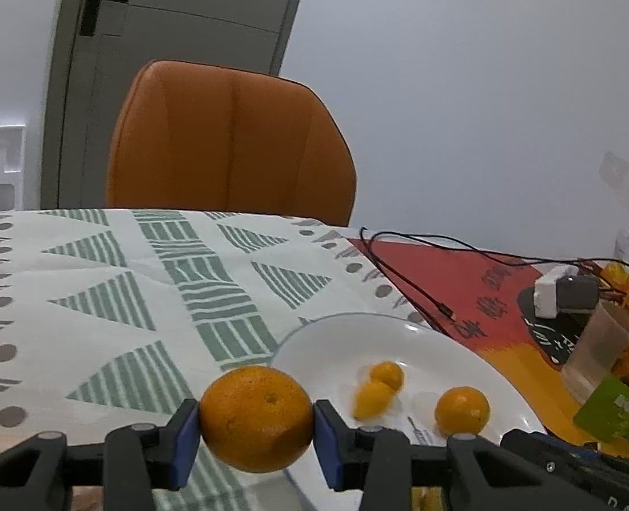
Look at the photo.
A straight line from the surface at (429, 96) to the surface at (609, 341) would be 801 mm long.
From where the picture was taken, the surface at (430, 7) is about 951 mm away.
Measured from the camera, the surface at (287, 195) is 774 mm away.
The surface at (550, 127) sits 723 mm from the camera.
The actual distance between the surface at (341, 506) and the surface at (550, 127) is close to 805 mm.
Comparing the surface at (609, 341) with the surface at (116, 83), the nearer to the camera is the surface at (609, 341).
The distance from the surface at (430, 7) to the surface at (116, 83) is 1040 mm.
